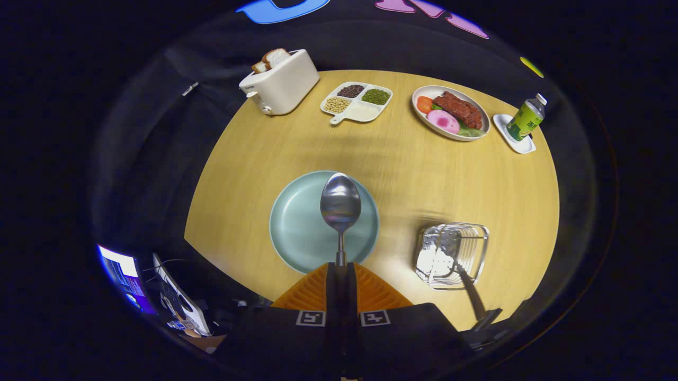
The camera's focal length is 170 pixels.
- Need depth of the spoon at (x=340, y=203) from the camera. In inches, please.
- ~6.2 inches
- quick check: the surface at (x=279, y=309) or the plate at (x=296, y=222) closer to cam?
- the surface at (x=279, y=309)
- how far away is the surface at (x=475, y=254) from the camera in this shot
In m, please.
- ~0.228 meters
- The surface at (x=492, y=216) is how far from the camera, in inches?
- ~9.3 inches
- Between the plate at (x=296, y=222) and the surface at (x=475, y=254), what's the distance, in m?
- ~0.342 meters
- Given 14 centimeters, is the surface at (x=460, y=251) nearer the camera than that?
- no
